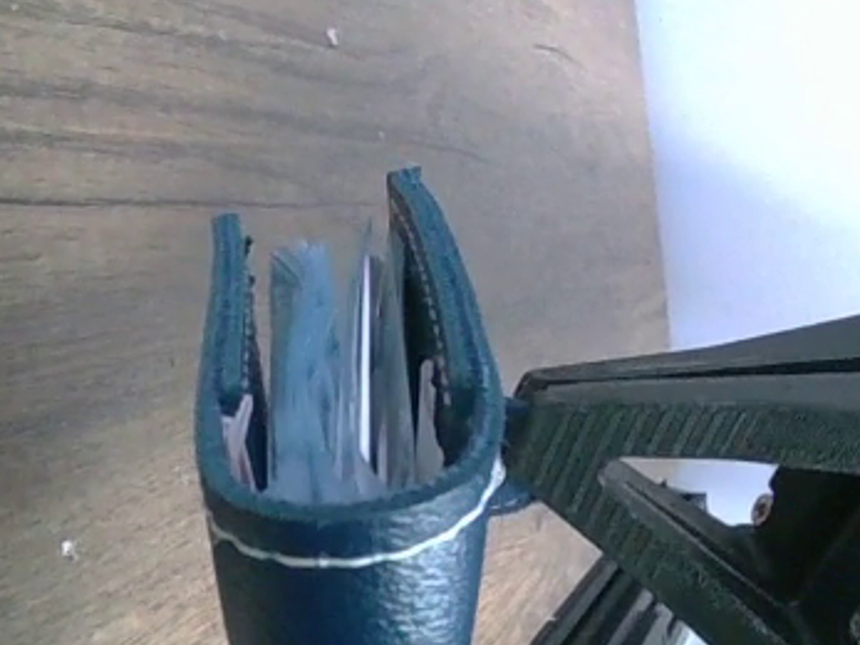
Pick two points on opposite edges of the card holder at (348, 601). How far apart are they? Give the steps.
Physical size: about 1.8 cm
Edges: (221, 602), (474, 602)
Size in the image = 474 - 221 = 253 px
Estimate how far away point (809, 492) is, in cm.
17.2
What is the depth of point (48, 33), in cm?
18.5
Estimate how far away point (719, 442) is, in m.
0.14
